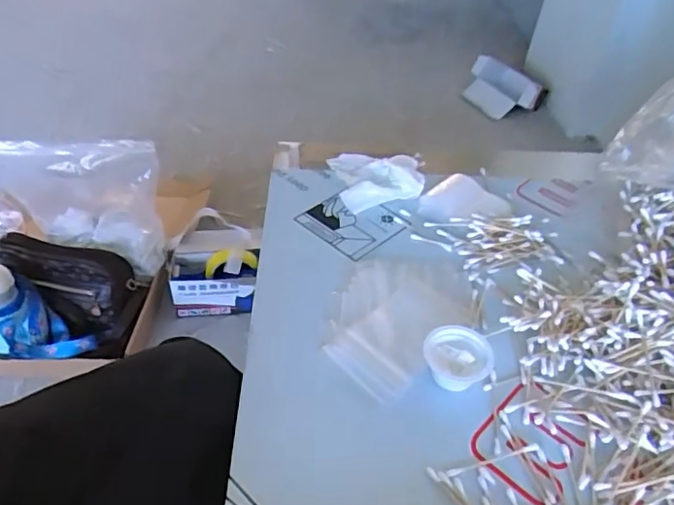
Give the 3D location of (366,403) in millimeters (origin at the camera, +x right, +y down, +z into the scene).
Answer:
(23, 120, 439)

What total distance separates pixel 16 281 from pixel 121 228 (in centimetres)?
18.7

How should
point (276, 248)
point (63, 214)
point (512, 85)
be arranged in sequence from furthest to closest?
point (512, 85)
point (63, 214)
point (276, 248)

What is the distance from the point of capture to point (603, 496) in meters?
0.381

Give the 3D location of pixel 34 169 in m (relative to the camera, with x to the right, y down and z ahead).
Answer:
(-0.499, -0.137, 0.911)

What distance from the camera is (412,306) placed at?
504mm

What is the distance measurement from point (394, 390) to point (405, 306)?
8.6 cm

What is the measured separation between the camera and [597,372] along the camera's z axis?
1.456 feet

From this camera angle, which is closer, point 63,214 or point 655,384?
point 655,384

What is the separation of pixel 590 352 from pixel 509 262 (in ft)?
0.412

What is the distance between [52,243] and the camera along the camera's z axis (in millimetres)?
1009

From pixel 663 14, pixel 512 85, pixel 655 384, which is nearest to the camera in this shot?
pixel 655 384

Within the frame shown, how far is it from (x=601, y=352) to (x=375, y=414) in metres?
0.193

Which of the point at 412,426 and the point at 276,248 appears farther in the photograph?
the point at 276,248

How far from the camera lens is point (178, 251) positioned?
1.107m

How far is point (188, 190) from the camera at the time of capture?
131.6 centimetres

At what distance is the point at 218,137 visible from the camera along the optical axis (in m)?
1.483

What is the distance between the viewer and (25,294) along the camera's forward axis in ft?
2.997

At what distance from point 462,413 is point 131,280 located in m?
0.731

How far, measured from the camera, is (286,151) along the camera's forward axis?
68.9 centimetres

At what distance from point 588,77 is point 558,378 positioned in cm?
143.8

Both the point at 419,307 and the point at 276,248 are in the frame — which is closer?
the point at 419,307

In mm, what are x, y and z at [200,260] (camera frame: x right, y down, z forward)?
(-262, 16, 1063)
